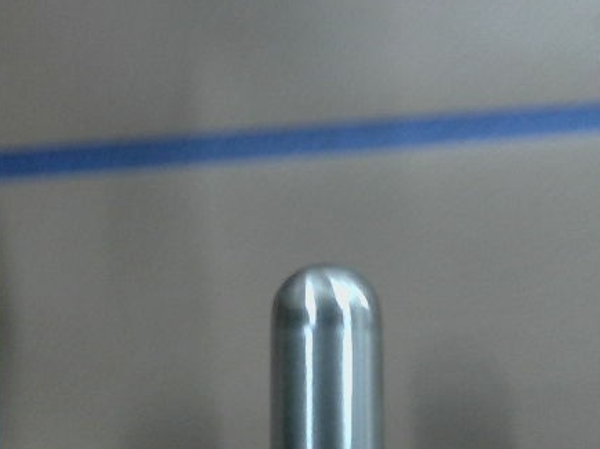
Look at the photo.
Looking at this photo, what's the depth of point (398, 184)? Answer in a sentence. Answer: The distance between the lens and point (398, 184) is 8.1 in.
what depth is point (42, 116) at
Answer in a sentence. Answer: Point (42, 116) lies at roughly 7.8 in from the camera.
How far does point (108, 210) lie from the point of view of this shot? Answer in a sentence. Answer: In camera coordinates, point (108, 210) has a depth of 7.8 in.
